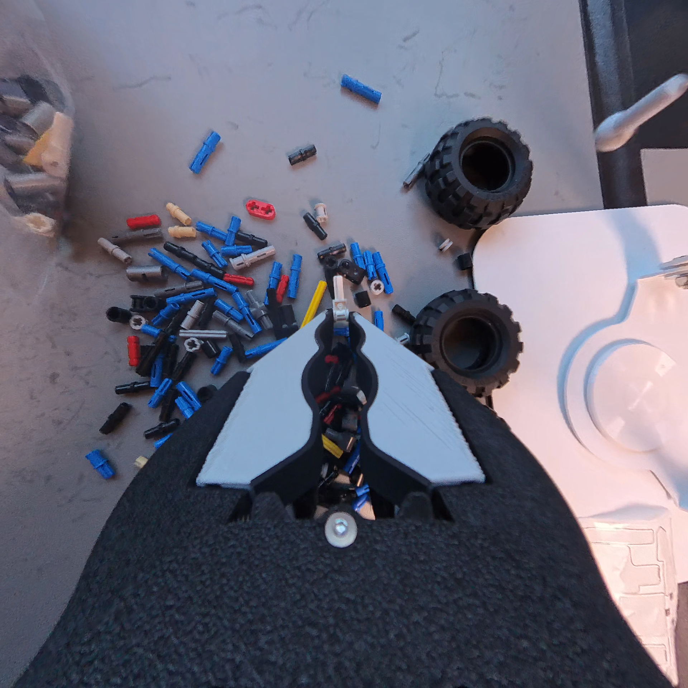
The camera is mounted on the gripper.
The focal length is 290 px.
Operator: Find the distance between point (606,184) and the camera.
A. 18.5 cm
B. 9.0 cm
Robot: A
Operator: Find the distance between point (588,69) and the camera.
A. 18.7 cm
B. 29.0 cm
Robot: A
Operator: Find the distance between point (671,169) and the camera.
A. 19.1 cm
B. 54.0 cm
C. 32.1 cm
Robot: A
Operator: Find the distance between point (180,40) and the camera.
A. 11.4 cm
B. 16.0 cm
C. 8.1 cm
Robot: B
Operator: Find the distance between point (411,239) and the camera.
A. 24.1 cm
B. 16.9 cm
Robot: B
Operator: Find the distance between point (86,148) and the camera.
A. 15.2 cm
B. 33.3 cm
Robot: A
